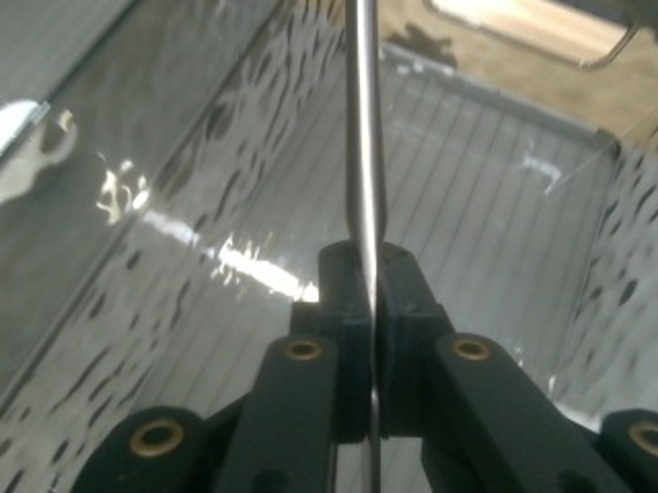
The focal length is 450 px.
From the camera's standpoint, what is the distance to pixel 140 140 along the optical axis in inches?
6.98

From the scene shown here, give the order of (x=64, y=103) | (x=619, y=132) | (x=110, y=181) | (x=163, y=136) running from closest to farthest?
(x=64, y=103) → (x=110, y=181) → (x=163, y=136) → (x=619, y=132)

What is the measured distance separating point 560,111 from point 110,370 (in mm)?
228

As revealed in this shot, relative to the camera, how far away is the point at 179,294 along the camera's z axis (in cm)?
17.3

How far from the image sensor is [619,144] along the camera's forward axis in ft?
0.72

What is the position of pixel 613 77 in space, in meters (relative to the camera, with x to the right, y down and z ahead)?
(0.126, -0.075, 0.198)

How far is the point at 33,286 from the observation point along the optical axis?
0.513ft

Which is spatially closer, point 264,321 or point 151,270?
point 151,270

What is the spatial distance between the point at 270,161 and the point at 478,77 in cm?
11.4

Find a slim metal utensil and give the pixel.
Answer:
[362,132]

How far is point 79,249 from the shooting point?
6.73 inches

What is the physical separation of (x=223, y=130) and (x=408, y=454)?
136 millimetres

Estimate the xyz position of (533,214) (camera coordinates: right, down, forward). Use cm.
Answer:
(9.5, -1.5, 20.8)

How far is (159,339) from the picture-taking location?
17.5cm

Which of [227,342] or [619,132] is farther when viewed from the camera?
[619,132]

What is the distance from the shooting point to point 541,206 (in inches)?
8.25

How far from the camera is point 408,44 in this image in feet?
0.75

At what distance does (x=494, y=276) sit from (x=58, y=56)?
23.9 cm
